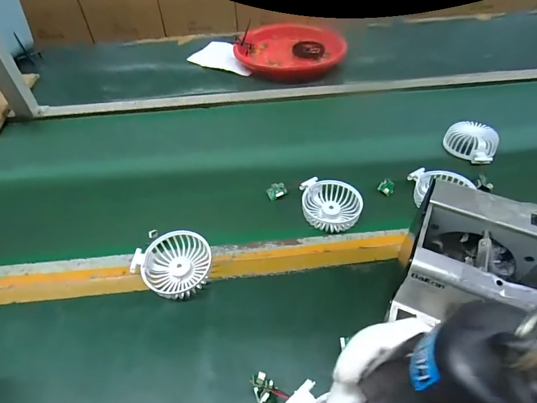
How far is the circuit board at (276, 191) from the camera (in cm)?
56.9
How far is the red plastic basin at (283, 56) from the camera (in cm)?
90.0
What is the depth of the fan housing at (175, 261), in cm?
46.5
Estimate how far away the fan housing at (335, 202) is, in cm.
53.0
